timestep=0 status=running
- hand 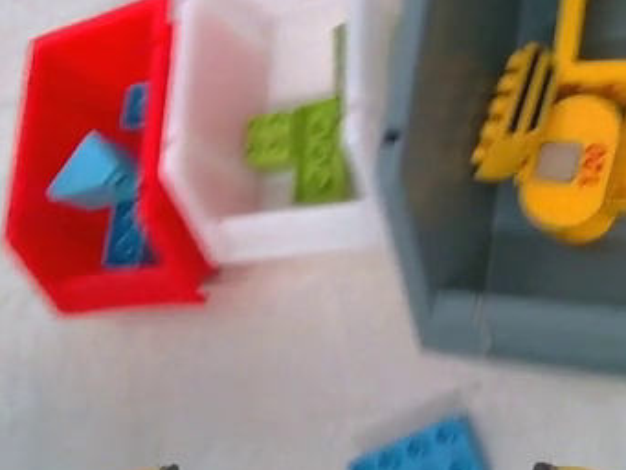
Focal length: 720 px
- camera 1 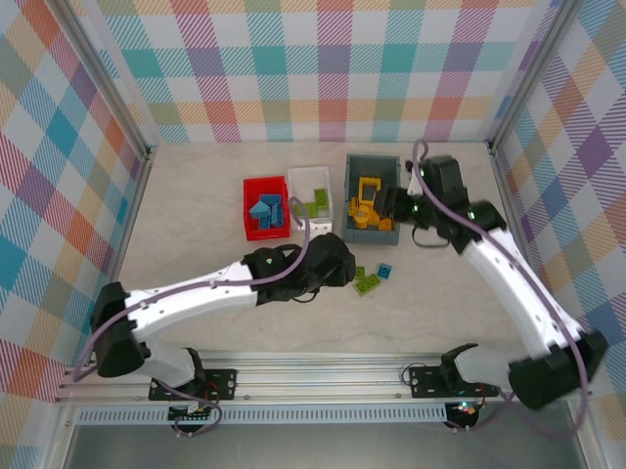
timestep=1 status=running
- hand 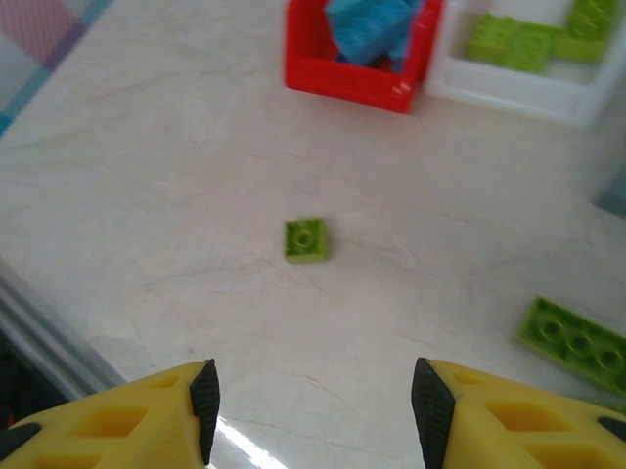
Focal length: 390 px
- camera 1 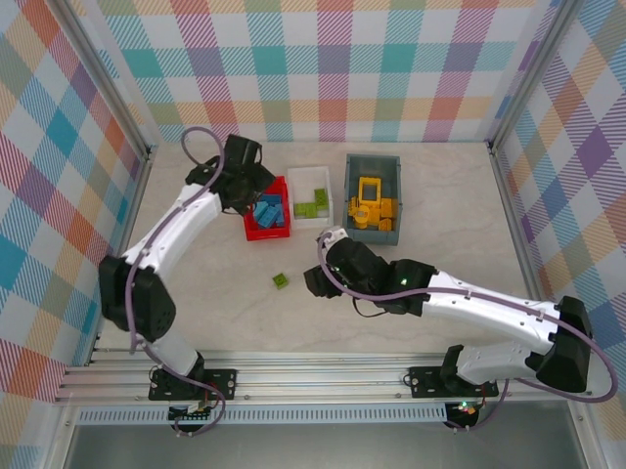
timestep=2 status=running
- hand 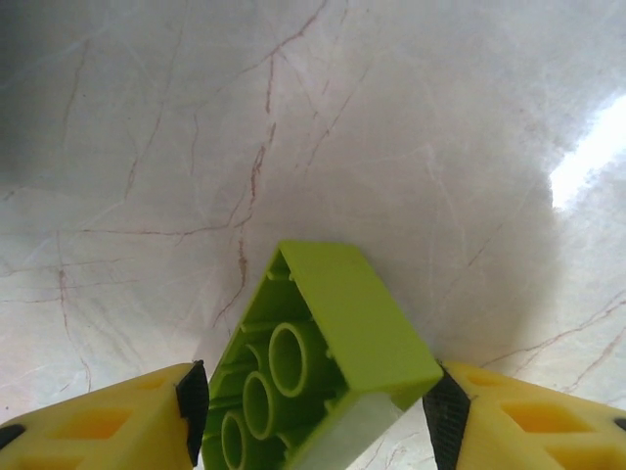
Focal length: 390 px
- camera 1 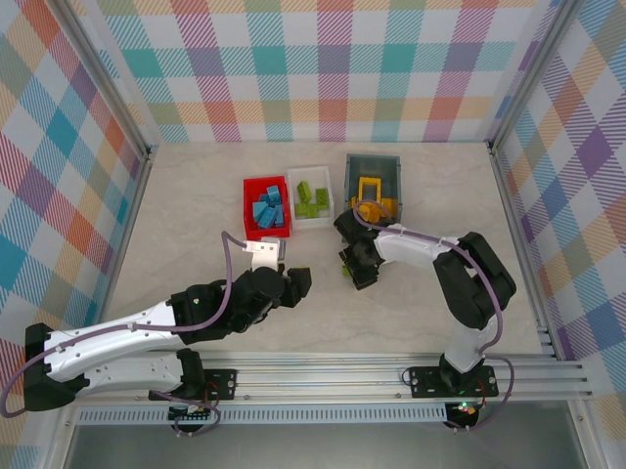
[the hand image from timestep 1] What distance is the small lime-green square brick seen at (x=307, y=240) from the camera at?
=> approx. 0.306 metres
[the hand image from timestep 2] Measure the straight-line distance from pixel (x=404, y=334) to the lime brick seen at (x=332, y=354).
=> approx. 0.015 metres
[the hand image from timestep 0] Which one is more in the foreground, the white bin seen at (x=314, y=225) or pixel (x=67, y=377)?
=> the white bin seen at (x=314, y=225)
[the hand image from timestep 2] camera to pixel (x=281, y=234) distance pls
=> approx. 0.084 metres
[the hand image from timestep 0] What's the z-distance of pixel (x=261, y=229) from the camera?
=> approx. 0.393 metres
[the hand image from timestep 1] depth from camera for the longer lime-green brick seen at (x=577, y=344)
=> approx. 0.233 metres
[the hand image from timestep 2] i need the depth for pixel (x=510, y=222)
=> approx. 0.073 metres
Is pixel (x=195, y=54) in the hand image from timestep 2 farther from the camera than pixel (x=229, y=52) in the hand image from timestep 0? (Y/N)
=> N
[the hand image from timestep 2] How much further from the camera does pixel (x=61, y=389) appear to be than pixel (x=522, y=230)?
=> approx. 0.058 metres
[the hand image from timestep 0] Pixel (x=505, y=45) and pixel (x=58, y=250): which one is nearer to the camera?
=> pixel (x=505, y=45)
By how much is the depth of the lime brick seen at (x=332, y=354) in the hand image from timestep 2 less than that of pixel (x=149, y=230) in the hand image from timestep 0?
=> 0.335 metres
